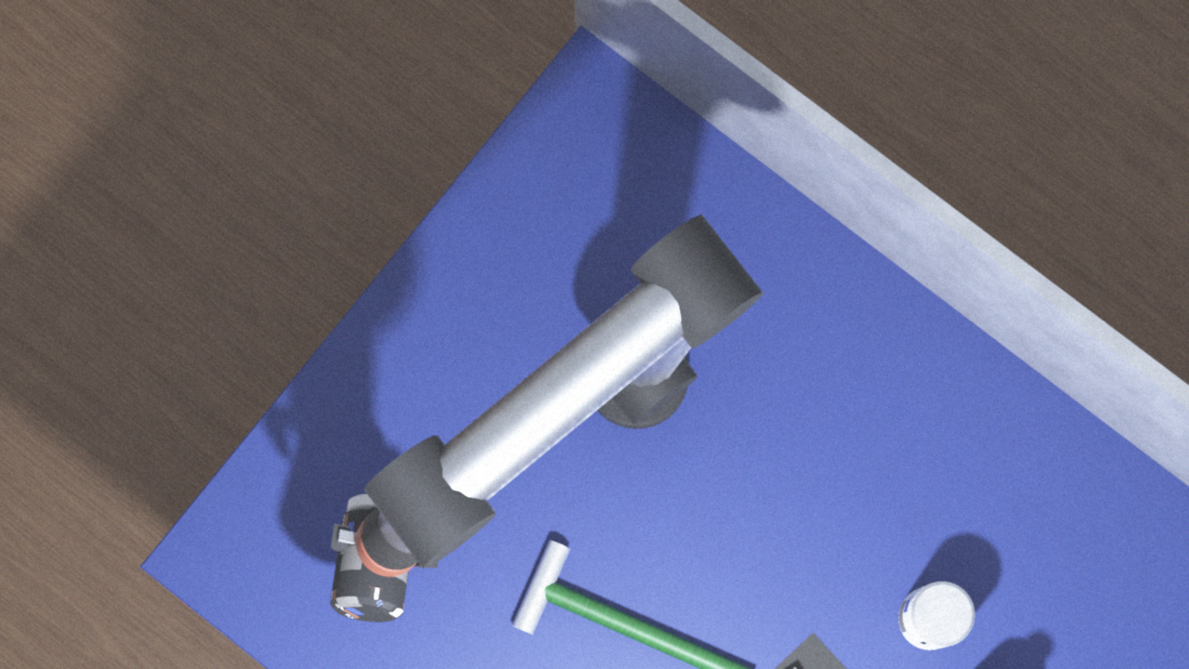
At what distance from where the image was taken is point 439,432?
2895mm

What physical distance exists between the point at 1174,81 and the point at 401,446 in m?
1.497

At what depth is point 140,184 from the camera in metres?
3.673

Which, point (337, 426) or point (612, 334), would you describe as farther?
point (337, 426)

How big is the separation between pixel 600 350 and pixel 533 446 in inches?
4.77

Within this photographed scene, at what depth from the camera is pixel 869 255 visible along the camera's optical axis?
293.9 centimetres

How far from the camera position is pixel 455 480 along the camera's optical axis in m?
2.477

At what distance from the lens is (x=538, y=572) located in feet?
9.339

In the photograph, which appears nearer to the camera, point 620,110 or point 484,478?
point 484,478

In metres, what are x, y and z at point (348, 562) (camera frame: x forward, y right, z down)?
(2.684, -0.274, 0.255)

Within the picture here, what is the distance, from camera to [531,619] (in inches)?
111.58

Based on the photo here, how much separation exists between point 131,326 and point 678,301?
1.407 meters

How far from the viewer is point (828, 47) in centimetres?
372.3

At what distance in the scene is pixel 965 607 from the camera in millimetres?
2759

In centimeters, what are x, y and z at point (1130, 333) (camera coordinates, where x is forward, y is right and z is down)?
(365.4, 81.4, -0.2)

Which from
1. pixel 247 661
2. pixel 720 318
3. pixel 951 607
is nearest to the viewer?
pixel 720 318

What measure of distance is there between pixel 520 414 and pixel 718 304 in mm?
233

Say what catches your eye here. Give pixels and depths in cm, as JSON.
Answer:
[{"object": "can", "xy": [936, 615], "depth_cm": 275.6}]
